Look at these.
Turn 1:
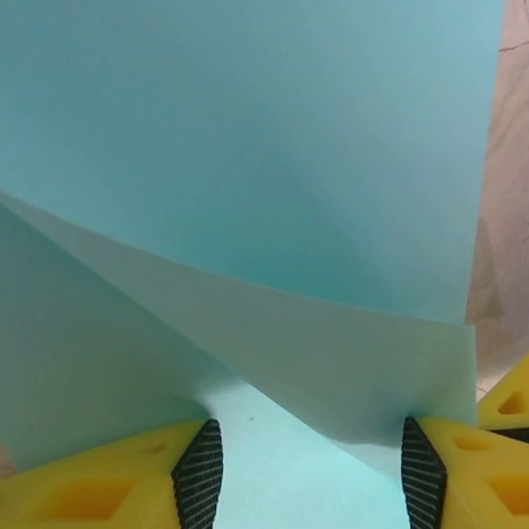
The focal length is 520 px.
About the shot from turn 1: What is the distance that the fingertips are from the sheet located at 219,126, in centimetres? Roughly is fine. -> From the fingertips, the distance to the sheet located at 219,126 comes to 6 cm.
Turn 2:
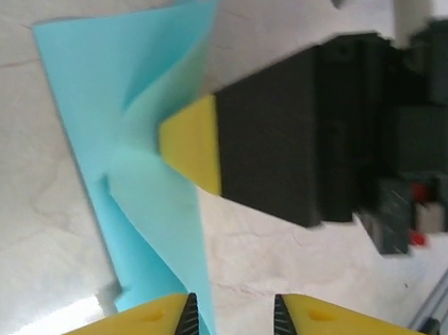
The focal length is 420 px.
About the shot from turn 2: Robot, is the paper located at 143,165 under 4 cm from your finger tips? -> no
